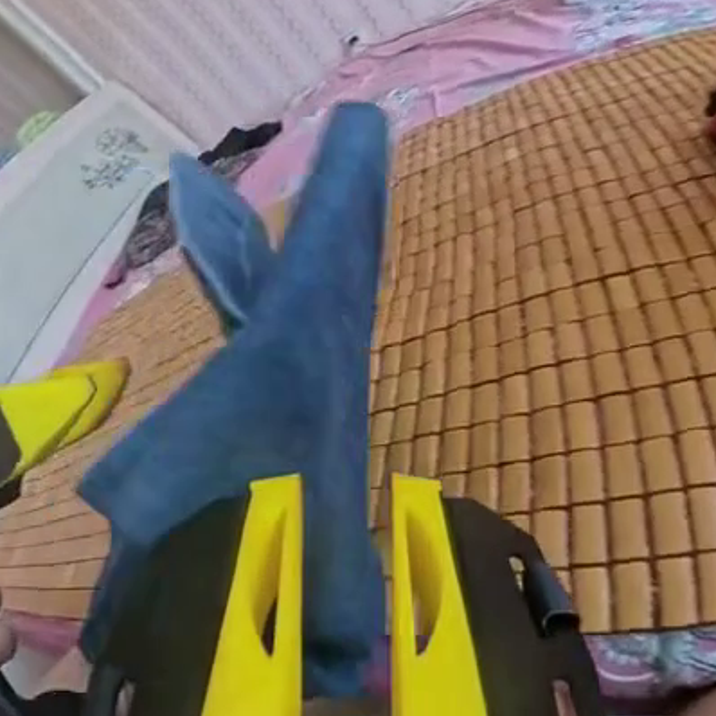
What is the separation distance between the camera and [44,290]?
1.491 metres

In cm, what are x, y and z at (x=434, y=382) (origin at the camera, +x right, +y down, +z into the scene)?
(6.9, 2.0, 45.6)

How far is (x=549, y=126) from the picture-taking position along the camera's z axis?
665 millimetres

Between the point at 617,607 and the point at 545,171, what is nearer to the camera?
the point at 617,607

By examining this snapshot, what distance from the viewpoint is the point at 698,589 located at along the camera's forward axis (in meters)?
0.230

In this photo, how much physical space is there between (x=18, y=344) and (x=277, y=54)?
1.485 m

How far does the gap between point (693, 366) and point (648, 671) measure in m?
0.214

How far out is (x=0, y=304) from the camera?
136.5 cm

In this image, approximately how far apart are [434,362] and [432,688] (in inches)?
16.55

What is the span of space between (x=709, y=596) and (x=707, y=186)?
395mm

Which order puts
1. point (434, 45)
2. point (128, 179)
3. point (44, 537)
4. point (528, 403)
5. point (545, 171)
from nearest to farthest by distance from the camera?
point (528, 403) < point (545, 171) < point (44, 537) < point (434, 45) < point (128, 179)

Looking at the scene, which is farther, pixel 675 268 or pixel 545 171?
pixel 545 171

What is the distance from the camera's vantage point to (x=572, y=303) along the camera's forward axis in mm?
426

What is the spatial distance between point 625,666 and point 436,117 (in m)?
0.919

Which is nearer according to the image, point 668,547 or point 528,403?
point 668,547

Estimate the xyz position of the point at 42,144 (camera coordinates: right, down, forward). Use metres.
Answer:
(-1.154, -0.861, 1.648)

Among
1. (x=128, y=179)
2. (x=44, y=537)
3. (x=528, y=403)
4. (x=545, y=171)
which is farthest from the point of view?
(x=128, y=179)

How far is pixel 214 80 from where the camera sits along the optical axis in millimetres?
2028

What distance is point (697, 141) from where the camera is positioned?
1.586 feet

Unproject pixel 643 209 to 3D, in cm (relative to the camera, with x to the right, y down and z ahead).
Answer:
(27.7, -15.8, 45.6)

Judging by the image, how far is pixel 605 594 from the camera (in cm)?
25.8

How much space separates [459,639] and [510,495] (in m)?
0.289

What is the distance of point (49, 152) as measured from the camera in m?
1.661
